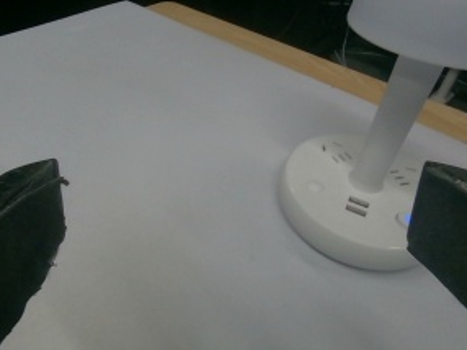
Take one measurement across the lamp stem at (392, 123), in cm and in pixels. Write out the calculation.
Physical size ≈ 2.0 cm
Opposite edges: (376, 116), (407, 131)
Apparent size = sqrt((407 - 376)^2 + (131 - 116)^2) = 34 px
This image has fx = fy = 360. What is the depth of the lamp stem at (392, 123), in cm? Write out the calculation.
Distance from the camera = focal length * physical size / apparent size = 360 * 2.0 / 34 = 21.2 cm
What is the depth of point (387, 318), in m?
0.213
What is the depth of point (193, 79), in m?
0.419
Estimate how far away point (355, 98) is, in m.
0.395
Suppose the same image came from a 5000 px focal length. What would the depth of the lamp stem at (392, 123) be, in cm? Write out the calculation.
Distance from the camera = focal length * physical size / apparent size = 5000 * 2.0 / 34 = 294.1 cm
